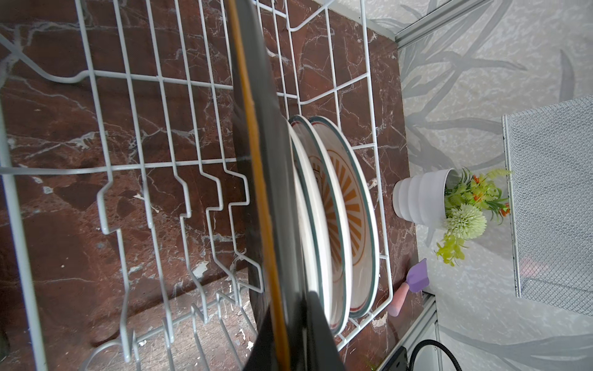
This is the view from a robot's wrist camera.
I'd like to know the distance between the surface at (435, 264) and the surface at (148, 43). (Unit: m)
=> Going straight from the surface at (435, 264) to the surface at (148, 43) covers 0.804m.
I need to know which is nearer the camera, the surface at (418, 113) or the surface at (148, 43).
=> When the surface at (418, 113) and the surface at (148, 43) are compared by distance to the camera, the closer is the surface at (148, 43).
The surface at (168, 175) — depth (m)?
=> Measured from the camera, the surface at (168, 175) is 0.229m away.
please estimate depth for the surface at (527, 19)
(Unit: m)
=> Looking through the camera, the surface at (527, 19) is about 0.429m away.
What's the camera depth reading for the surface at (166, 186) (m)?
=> Relative to the camera, the surface at (166, 186) sits at a depth of 0.228m.
